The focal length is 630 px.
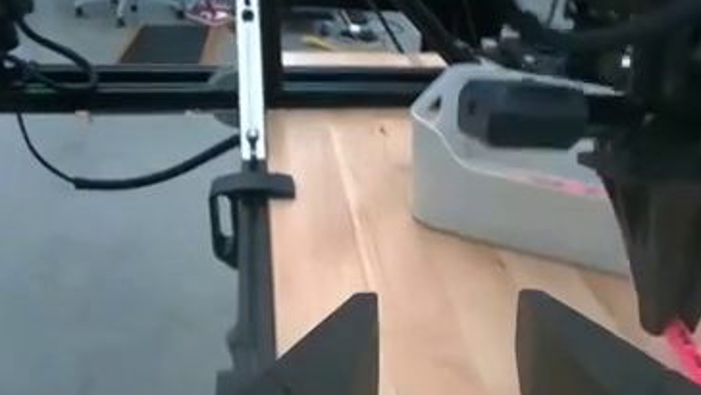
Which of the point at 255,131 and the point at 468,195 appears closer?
the point at 468,195

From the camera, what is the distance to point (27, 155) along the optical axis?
2.365 meters

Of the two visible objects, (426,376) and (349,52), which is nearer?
(426,376)

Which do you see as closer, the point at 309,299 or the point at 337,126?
the point at 309,299

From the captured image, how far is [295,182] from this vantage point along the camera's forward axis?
19.46 inches

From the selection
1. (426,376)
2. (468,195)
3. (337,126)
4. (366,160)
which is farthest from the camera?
(337,126)

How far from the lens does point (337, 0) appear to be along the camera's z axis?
973 mm

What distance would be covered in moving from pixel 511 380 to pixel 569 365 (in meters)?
0.256

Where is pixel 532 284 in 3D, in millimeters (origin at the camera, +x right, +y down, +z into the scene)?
(116, 55, 389)

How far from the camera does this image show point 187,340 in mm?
1540

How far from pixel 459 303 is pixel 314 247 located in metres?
0.105

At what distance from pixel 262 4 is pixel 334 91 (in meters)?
0.111

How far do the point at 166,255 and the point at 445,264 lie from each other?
5.114ft

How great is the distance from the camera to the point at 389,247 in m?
0.420

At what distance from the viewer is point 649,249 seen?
0.782 ft

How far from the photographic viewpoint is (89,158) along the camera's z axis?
2.279 meters

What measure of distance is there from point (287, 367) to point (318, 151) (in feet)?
1.556

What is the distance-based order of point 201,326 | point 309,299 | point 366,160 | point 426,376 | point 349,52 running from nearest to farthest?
point 426,376 < point 309,299 < point 366,160 < point 349,52 < point 201,326

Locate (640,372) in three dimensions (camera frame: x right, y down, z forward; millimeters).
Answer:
(34, 21, 71)

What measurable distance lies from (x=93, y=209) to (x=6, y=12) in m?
1.611

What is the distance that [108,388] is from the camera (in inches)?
55.17

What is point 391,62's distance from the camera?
0.709m

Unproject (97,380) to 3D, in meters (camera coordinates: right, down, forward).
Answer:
(-0.563, 0.409, 1.418)
